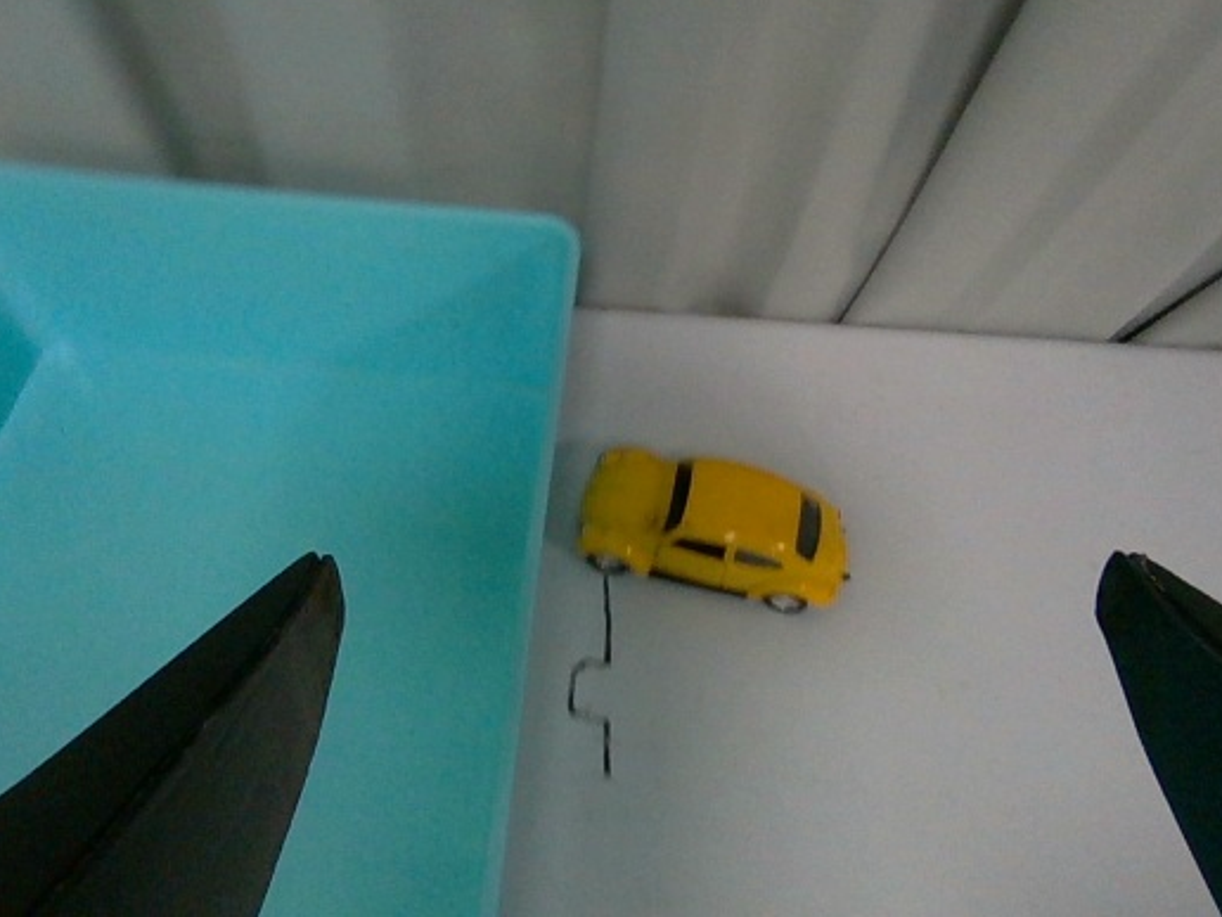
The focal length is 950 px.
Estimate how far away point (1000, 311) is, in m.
0.44
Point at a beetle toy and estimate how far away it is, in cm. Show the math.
Pixel: (716, 529)
Endpoints: (583, 497), (847, 554)
Size in the image = √((847 − 583)² + (554 − 497)²) = 270 px
Real size ≈ 10.4 cm
Distance from the camera = focal length × real size ÷ size in the image = 950 × 10.4 ÷ 270 = 36.6 cm
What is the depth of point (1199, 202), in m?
0.36
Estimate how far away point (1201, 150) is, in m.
0.33
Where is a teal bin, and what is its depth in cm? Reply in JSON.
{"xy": [541, 278], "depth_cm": 35.5}
